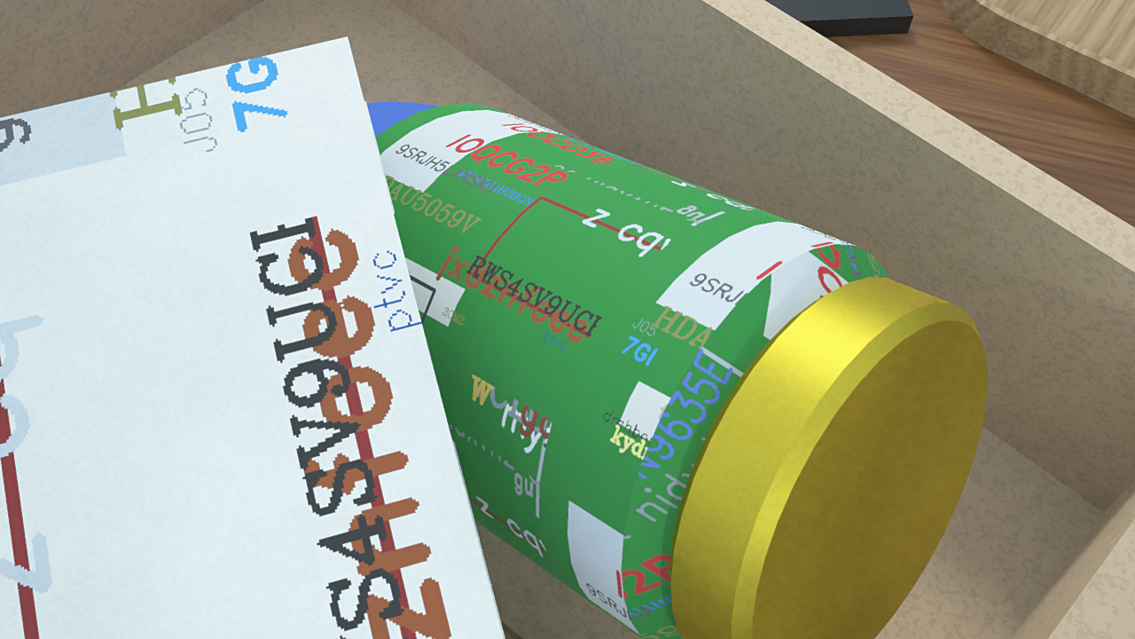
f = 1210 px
**Question:** What is the distance between the camera and the jar at [679, 385] in inches?
**Answer:** 6.6 inches

**Question:** is the surface at [375, 278] closer than 10 inches to the camera
**Answer:** yes

**Question:** Estimate how far the surface at [1001, 311] lies from the surface at [384, 3] in the physical scene. In inches, please.
**Answer:** 8.4 inches

**Question:** Say whether the surface at [1084, 94] is located less than 11 inches from the camera that shot this.
**Answer:** no

